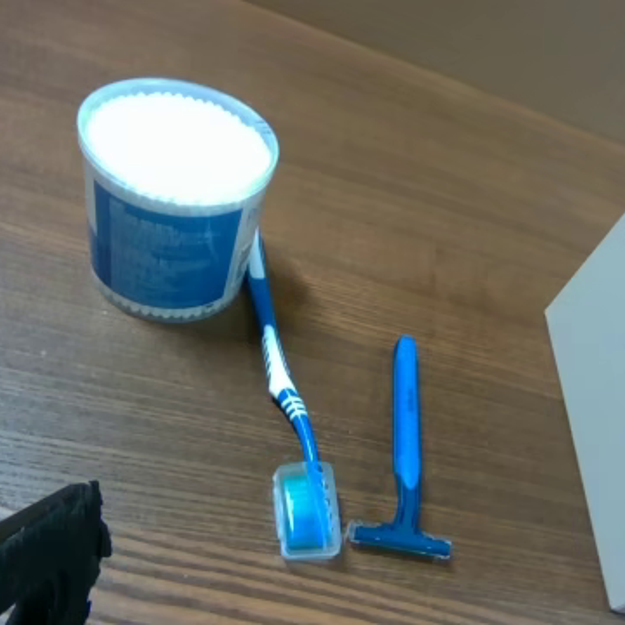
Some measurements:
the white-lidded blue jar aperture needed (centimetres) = 6.9
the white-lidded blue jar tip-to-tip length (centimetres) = 10.7
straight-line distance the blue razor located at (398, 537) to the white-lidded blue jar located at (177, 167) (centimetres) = 17.3
